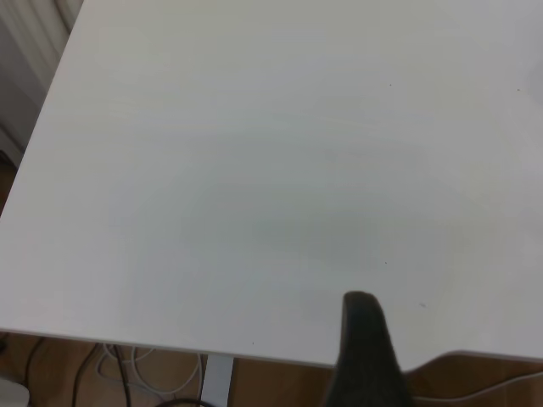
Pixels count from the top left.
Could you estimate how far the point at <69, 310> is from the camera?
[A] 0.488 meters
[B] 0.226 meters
A
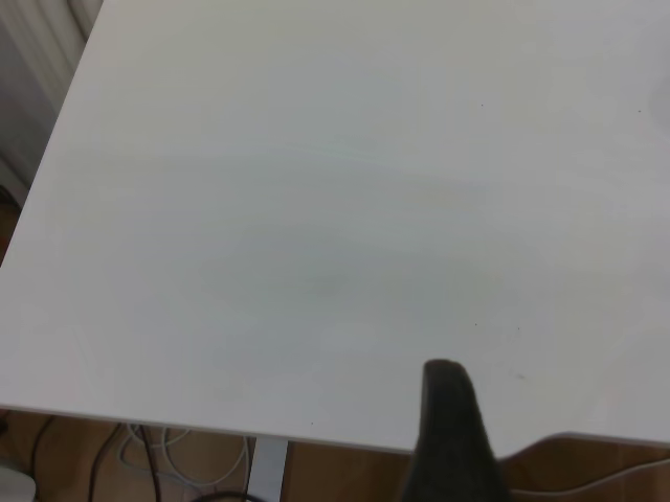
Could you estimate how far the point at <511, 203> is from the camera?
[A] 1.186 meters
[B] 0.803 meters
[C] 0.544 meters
C
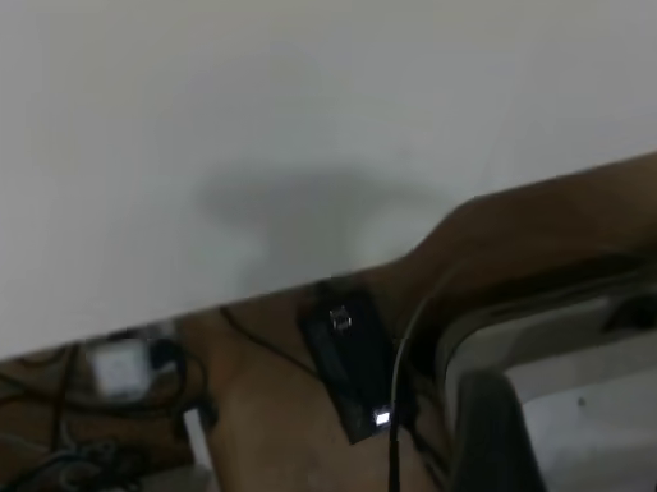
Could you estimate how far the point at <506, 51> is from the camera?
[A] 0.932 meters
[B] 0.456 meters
B
